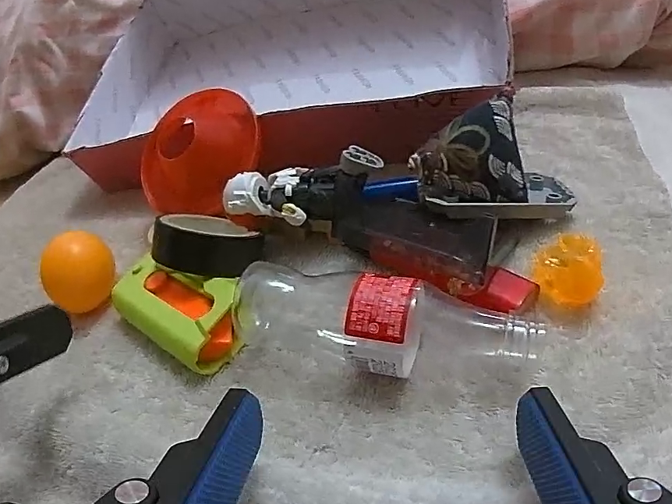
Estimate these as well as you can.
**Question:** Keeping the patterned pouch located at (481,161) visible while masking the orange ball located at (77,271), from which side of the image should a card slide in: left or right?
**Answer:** Left

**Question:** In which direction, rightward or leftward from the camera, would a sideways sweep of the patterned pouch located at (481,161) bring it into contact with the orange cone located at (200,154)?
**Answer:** Leftward

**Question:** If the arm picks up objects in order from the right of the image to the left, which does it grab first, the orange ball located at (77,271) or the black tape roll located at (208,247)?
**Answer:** The black tape roll

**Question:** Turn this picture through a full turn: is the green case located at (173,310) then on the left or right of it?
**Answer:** Left

